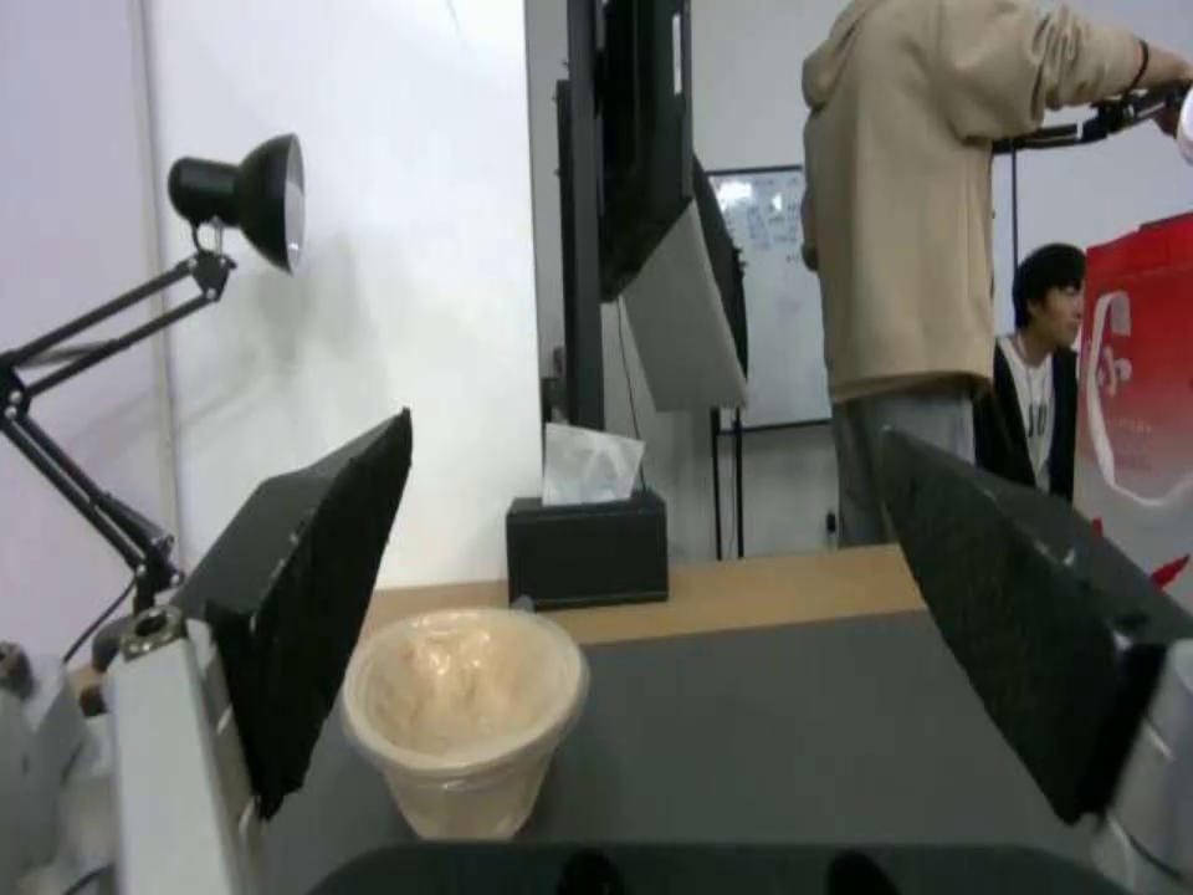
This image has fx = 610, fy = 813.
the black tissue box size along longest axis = 196 millimetres
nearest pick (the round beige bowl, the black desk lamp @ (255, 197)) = the round beige bowl
